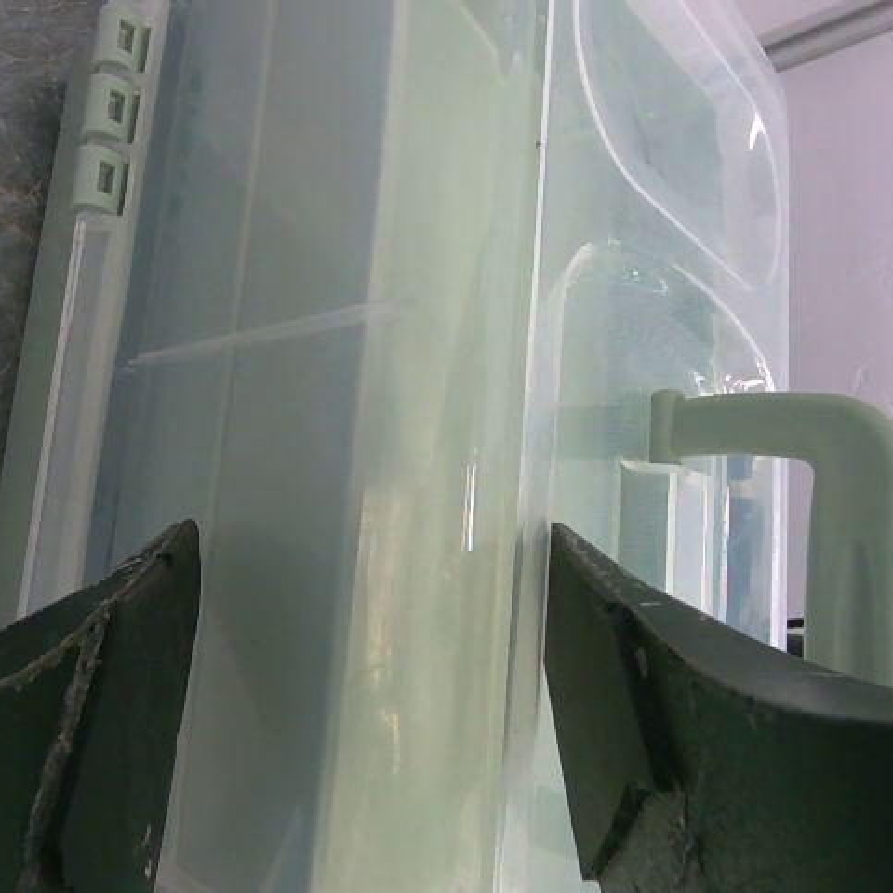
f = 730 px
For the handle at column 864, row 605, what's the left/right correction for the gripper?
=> Roughly 0.101 meters right.
